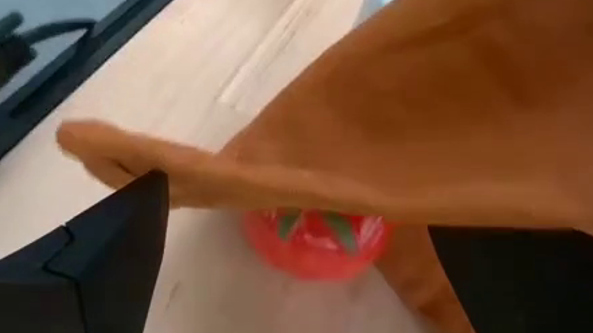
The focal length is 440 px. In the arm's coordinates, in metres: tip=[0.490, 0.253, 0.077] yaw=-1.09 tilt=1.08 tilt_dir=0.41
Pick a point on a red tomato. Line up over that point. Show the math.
Red tomato: pixel (311, 255)
Going straight down, the gripper lands at: (293, 191)
Offset right in the picture ≈ 0.013 m
Offset up in the picture ≈ 0.000 m
Picture right, in the arm's axes = (cos(yaw), sin(yaw)) = (cos(-1.09), sin(-1.09)) = (0.462, -0.887)
Picture up, in the arm's axes = (-sin(yaw), cos(yaw)) = (0.887, 0.462)
Move = offset right × picture right + offset up × picture up = 0.013 × (0.462, -0.887) + 0.000 × (0.887, 0.462) = (0.006, -0.012) m
New position = tip + move = (0.490, 0.253) + (0.006, -0.012) = (0.496, 0.241) m
Distance to move = √(0.006² + (-0.012)²) = 0.013 m
Lined up to begin with (within 0.02 m)? 0.013 < 0.02, so yes
